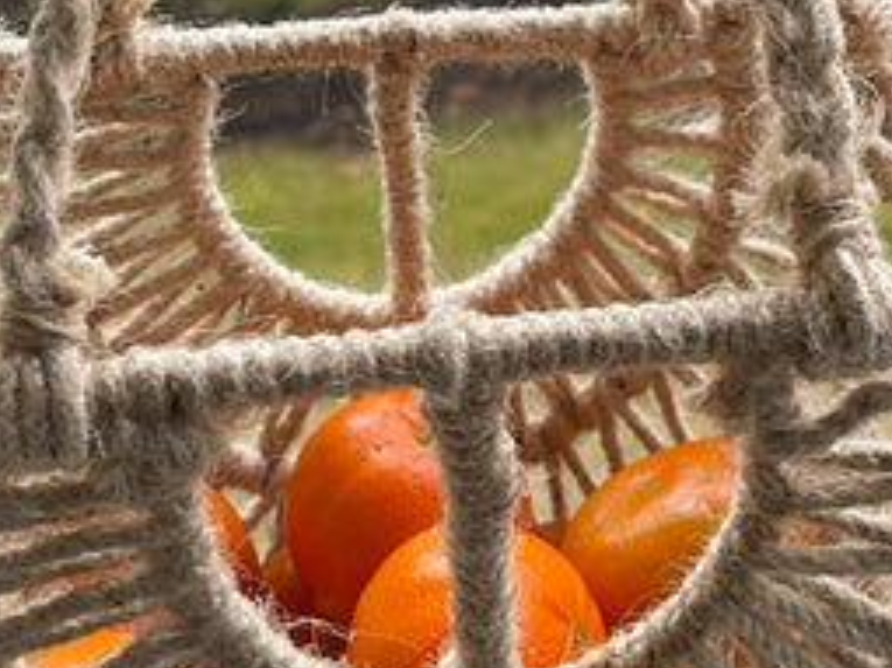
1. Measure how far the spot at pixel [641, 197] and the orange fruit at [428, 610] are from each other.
260 millimetres
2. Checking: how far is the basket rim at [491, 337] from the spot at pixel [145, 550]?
93 millimetres
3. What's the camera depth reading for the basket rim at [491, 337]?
698 millimetres
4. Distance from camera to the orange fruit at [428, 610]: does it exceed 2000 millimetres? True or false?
false
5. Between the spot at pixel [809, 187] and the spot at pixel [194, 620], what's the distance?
170 millimetres
